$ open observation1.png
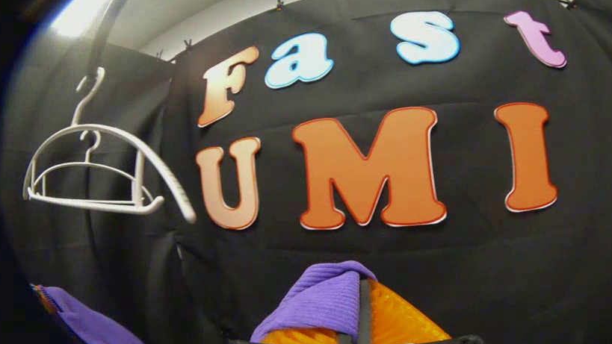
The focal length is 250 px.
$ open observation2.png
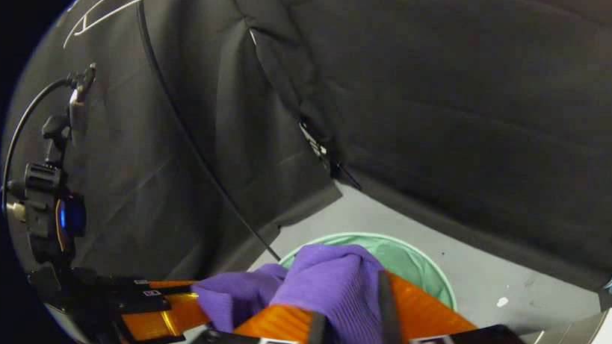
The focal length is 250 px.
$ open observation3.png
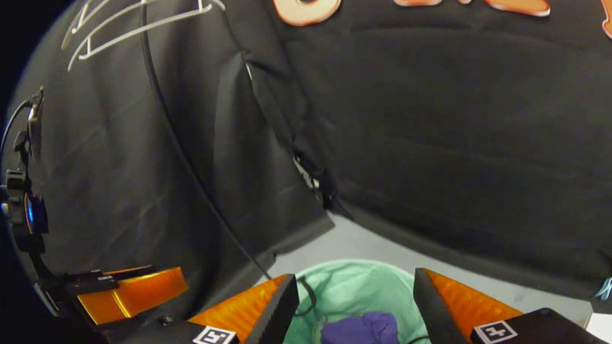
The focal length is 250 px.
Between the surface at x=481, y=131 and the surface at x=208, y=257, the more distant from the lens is the surface at x=208, y=257.
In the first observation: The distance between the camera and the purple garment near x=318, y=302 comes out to 9.9cm.
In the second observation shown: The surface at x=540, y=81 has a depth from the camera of 28.5cm.
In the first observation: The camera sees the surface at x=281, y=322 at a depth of 8.9cm.
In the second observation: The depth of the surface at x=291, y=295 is 10.2cm.
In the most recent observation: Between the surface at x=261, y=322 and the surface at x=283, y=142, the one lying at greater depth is the surface at x=283, y=142.
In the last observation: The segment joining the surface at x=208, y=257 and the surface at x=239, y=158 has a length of 60.1cm.
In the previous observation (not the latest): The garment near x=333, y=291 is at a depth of 10.0cm.
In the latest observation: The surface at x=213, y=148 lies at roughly 102.0cm from the camera.
